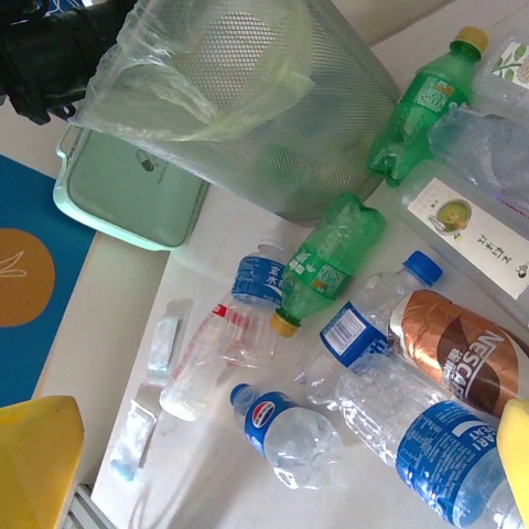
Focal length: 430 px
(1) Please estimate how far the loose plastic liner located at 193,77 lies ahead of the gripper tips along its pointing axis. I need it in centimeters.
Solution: approx. 28.6 cm
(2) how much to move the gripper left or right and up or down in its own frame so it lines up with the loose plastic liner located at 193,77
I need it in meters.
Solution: left: 0.073 m, then up: 0.052 m
